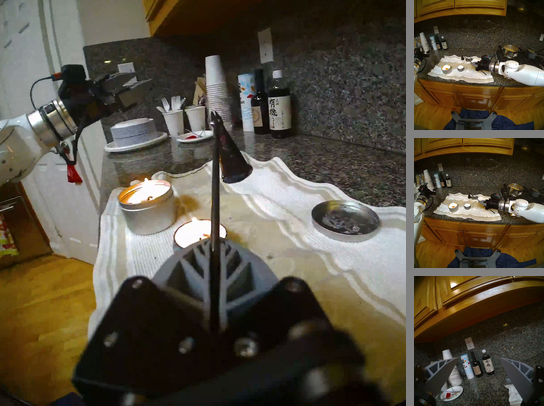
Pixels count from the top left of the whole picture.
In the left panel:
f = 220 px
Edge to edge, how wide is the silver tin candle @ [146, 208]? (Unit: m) That'd be about 0.076 meters.
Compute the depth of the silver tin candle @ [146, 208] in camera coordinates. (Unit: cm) It's roughly 28.9 centimeters from the lens.
